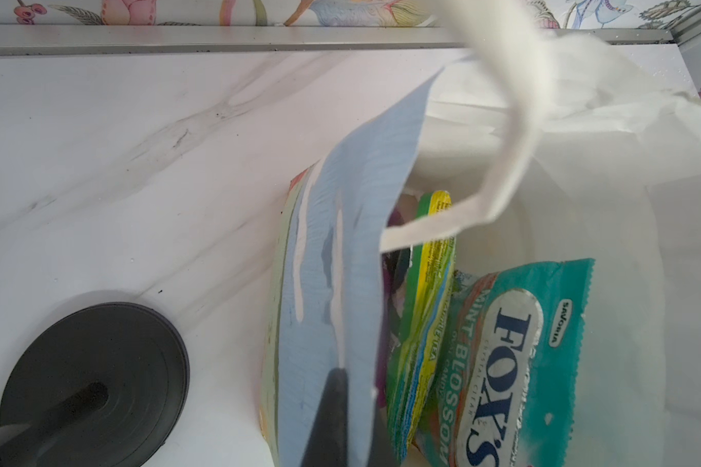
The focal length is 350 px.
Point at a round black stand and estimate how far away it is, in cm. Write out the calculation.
Pixel: (115, 344)
Opposite edges: (57, 322), (138, 466)
Size in pixels = √((138 − 57)² + (466 − 322)²) = 165 px
Real size ≈ 11.3 cm
Depth = focal length × real size / size in pixels = 350 × 11.3 / 165 = 24.0 cm
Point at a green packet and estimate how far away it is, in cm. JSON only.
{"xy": [495, 427], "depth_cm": 15.4}
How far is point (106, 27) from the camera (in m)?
0.34
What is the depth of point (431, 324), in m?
0.18
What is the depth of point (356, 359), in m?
0.08
